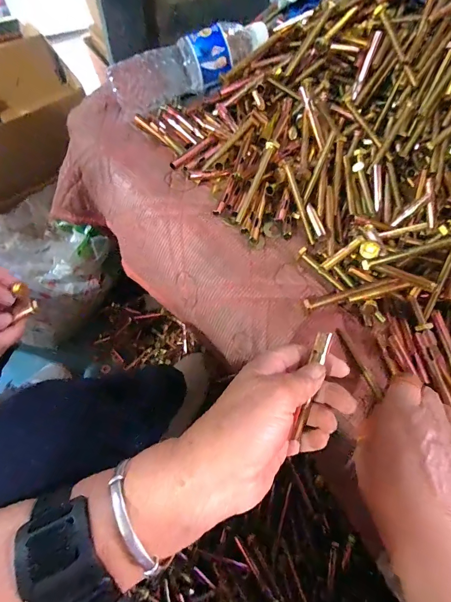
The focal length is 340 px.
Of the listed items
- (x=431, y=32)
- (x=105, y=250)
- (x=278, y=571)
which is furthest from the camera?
(x=105, y=250)

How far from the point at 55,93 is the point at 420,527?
3.172 ft

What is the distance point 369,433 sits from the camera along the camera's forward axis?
26.6cm

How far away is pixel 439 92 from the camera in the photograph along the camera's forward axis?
415mm

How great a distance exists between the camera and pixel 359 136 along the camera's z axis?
1.473 feet

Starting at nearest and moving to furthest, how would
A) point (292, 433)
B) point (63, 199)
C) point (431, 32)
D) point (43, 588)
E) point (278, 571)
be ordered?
point (43, 588) → point (292, 433) → point (431, 32) → point (278, 571) → point (63, 199)

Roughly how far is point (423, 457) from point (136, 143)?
18.29 inches

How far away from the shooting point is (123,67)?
1.453 feet

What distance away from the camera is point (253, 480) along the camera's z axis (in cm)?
19.3

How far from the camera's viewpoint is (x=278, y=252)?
399mm

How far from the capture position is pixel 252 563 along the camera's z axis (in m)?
0.475

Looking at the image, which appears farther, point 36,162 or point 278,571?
point 36,162

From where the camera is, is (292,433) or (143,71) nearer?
(292,433)

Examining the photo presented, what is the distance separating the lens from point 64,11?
4.213ft

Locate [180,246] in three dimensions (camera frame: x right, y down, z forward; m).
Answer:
(-0.054, -0.066, 0.406)

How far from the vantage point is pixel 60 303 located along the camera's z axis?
716 millimetres

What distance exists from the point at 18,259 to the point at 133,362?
0.337m

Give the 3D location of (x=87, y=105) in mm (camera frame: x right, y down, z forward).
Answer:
(-206, -292, 503)

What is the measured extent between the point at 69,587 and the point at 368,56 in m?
0.586

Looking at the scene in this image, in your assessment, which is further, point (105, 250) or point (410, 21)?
point (105, 250)

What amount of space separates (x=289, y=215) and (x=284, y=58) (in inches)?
9.03

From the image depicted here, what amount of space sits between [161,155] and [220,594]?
0.605 m

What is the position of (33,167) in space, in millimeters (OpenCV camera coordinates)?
(-412, -286, 722)
